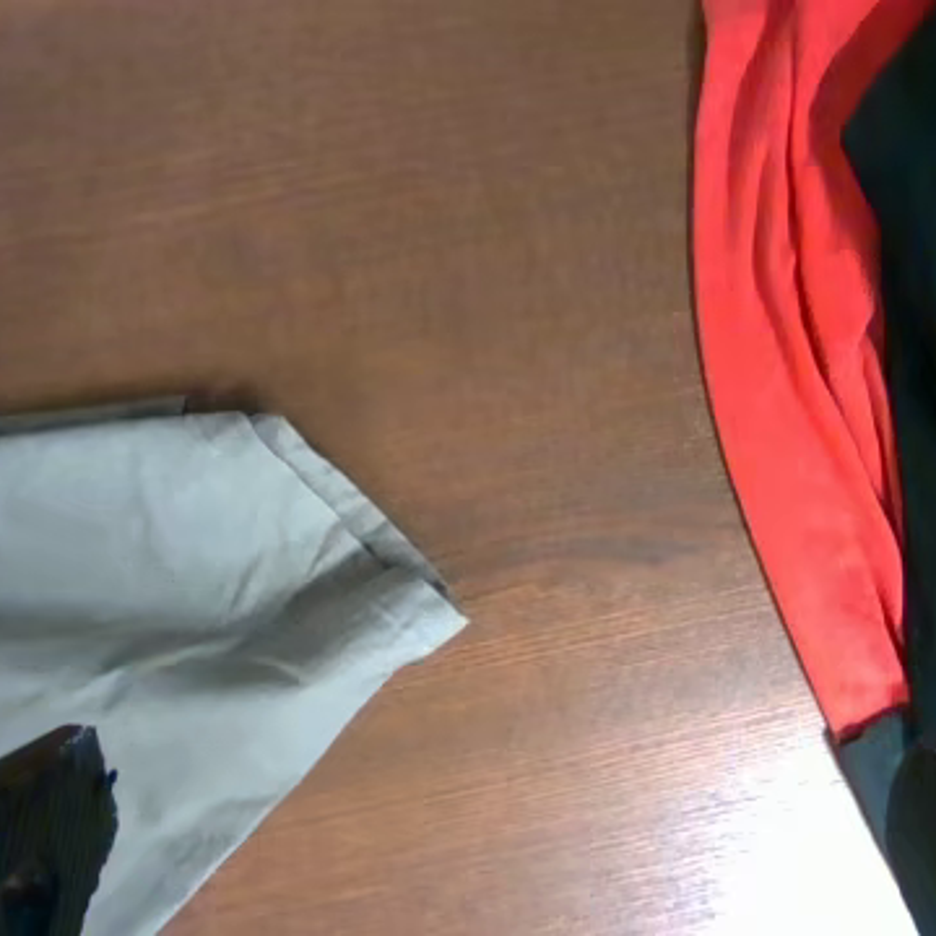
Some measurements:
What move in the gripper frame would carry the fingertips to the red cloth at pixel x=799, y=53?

Right 125 millimetres; up 82 millimetres; forward 327 millimetres

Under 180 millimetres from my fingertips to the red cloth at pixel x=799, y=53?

No

